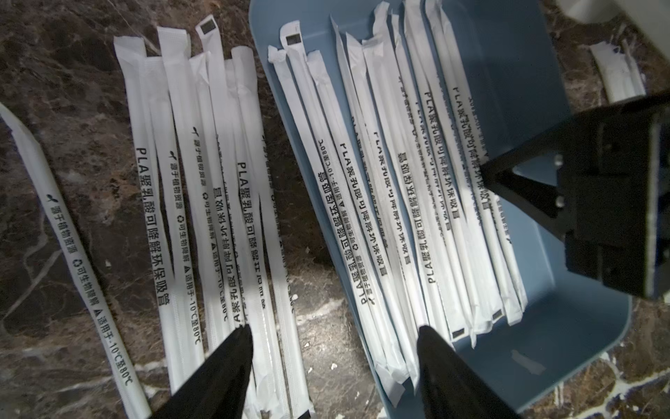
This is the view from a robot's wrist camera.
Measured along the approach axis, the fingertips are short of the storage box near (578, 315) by 60 millimetres.
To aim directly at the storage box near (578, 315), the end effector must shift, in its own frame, down.
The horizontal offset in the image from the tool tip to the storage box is 189 millimetres right.
